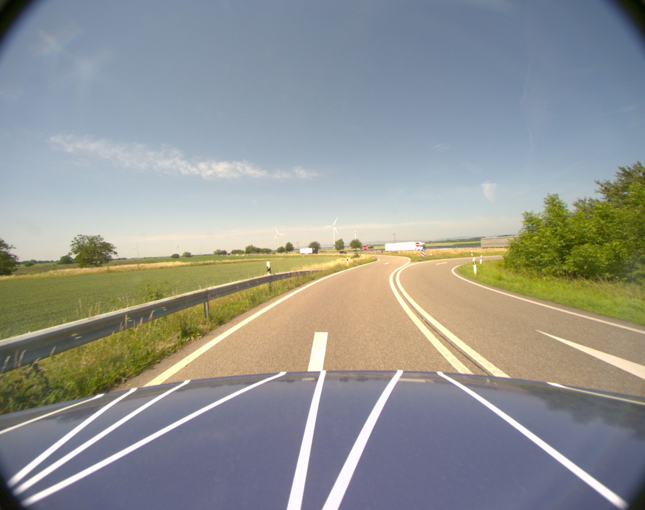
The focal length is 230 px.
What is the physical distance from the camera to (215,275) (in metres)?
38.2

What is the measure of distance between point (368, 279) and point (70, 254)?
324ft

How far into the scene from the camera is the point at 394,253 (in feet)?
231

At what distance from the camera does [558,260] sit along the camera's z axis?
11.6 m

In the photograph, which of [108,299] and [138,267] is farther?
[138,267]

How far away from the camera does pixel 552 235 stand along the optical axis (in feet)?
40.1

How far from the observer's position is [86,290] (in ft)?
90.5

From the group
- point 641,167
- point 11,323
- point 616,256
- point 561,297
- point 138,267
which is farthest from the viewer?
point 138,267

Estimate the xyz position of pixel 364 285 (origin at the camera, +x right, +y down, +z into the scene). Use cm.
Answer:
(215, 157, 1165)

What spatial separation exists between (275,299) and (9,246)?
318 feet

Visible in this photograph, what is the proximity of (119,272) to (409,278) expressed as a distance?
195 ft

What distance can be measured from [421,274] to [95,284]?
4149cm

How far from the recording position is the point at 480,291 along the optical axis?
983 cm

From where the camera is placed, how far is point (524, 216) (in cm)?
1253

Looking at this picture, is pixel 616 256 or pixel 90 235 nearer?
pixel 616 256

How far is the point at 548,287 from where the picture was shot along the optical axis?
9726 mm

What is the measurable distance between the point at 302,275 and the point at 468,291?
26.7 ft

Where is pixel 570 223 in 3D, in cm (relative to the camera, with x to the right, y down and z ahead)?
(1239, -154, 1130)

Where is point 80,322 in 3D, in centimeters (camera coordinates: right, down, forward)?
(-1493, 420, 1404)

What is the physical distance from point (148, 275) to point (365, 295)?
45.8 metres

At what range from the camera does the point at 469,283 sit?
12.2 m

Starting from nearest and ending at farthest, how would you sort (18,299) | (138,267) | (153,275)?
1. (18,299)
2. (153,275)
3. (138,267)

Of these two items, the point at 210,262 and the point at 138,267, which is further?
the point at 210,262
